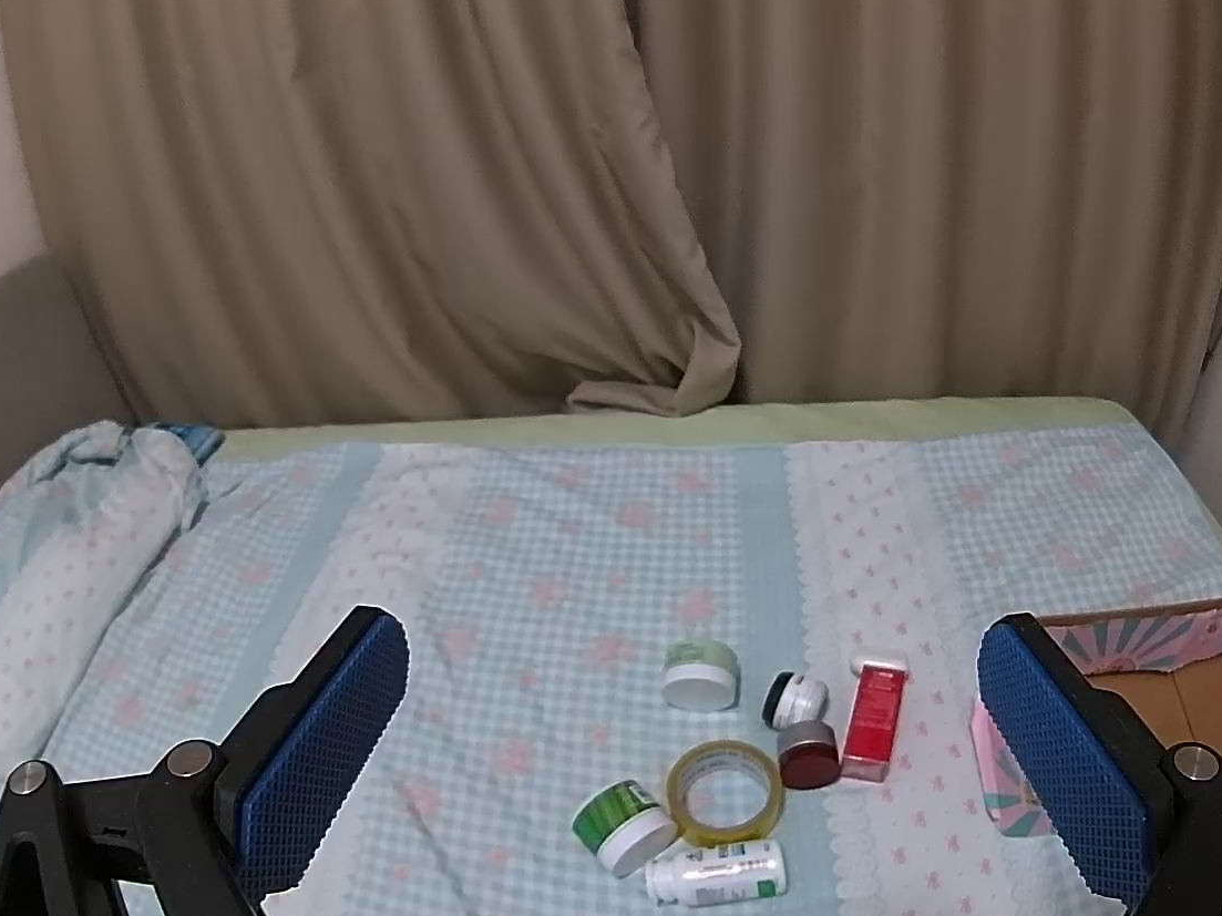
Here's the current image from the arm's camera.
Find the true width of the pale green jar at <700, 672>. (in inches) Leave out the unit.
2.8
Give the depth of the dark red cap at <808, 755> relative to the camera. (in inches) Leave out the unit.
20.4
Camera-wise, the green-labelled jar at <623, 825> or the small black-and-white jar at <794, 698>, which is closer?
green-labelled jar
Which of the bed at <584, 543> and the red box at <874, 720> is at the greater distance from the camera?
bed
